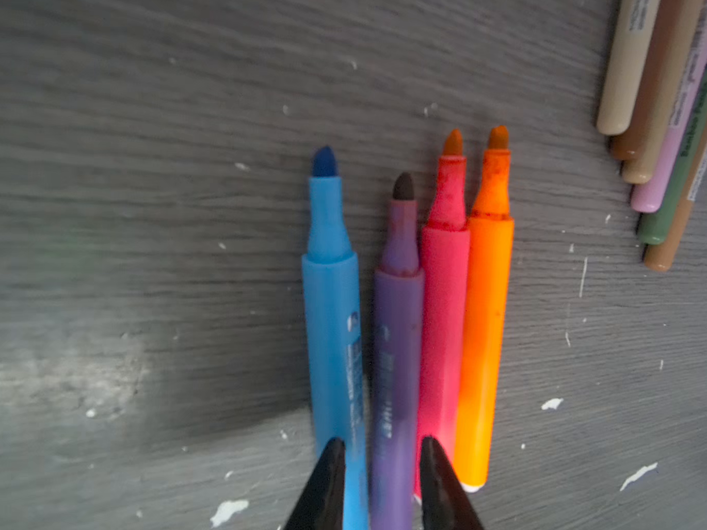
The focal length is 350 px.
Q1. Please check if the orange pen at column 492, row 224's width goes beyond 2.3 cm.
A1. No

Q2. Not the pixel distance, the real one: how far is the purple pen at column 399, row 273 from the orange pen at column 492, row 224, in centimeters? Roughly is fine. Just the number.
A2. 3

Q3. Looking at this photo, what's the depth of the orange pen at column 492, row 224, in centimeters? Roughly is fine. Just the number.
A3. 10

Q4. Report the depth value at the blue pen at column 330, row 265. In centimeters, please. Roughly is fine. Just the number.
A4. 8

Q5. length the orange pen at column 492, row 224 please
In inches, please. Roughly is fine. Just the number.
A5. 4

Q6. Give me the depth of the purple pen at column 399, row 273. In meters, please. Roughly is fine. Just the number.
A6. 0.09

